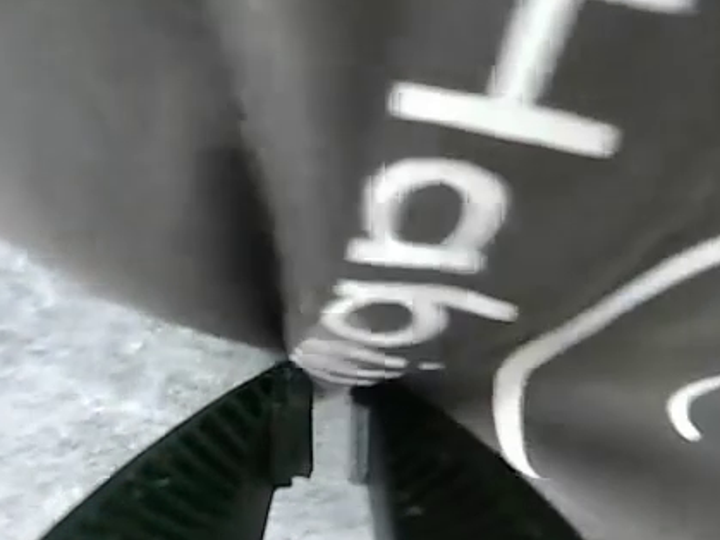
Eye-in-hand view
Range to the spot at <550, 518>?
96 millimeters

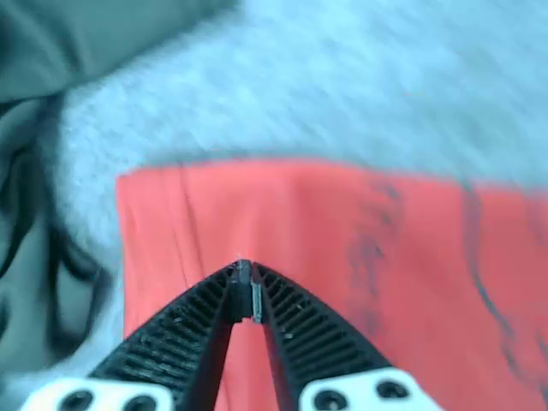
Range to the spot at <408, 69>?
129 millimeters

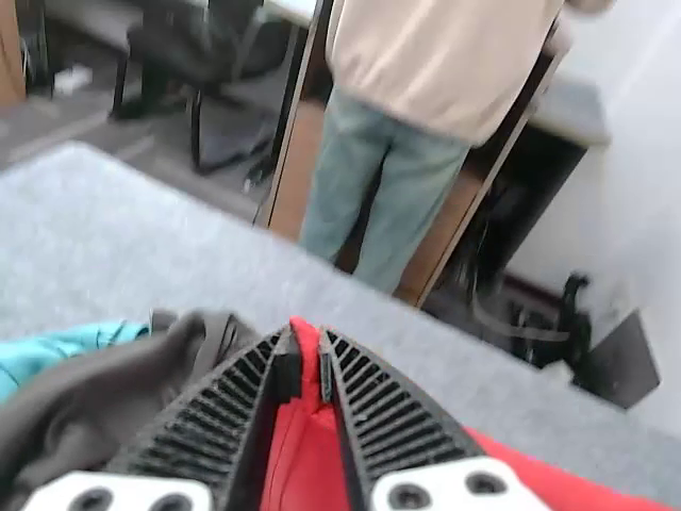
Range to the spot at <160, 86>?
2254 millimeters

